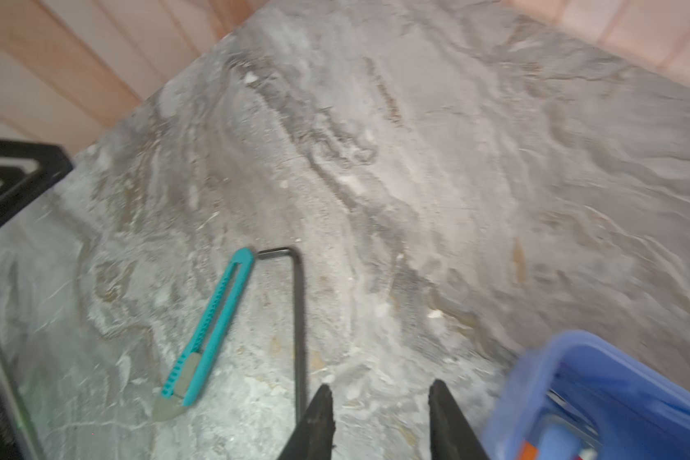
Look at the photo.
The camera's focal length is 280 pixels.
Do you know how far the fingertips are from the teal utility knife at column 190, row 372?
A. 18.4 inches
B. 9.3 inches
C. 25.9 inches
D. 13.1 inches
B
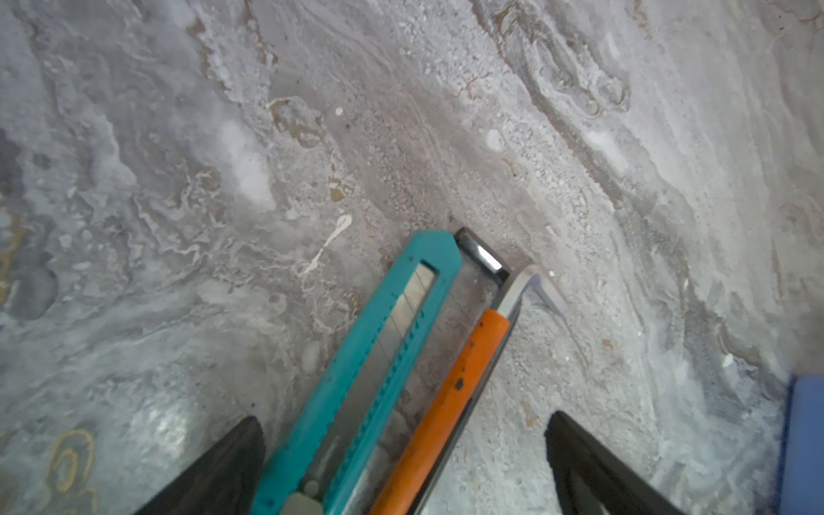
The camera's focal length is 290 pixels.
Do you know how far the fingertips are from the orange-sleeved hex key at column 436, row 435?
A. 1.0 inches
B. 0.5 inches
A
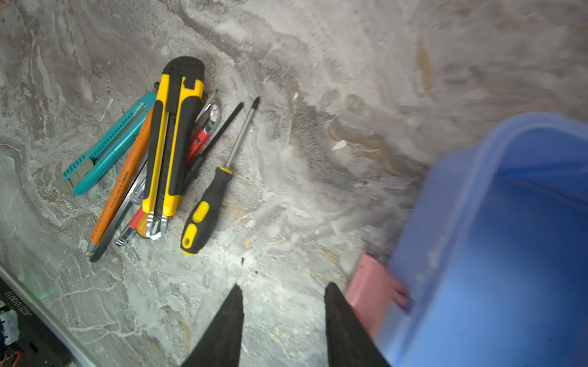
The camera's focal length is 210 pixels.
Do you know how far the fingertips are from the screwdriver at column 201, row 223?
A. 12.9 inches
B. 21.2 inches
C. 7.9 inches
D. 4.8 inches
D
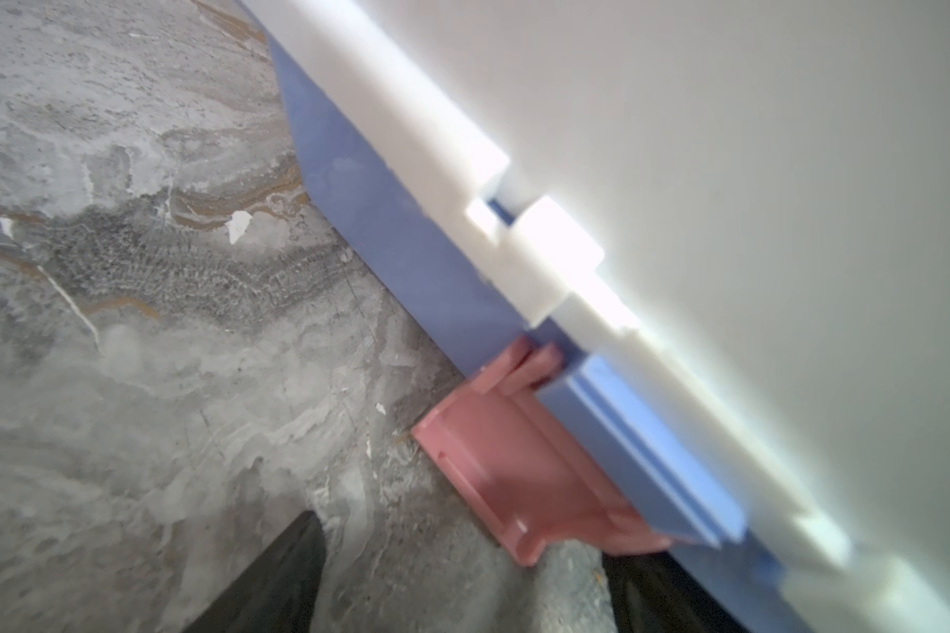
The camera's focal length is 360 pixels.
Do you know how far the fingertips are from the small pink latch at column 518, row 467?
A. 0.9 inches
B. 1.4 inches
A
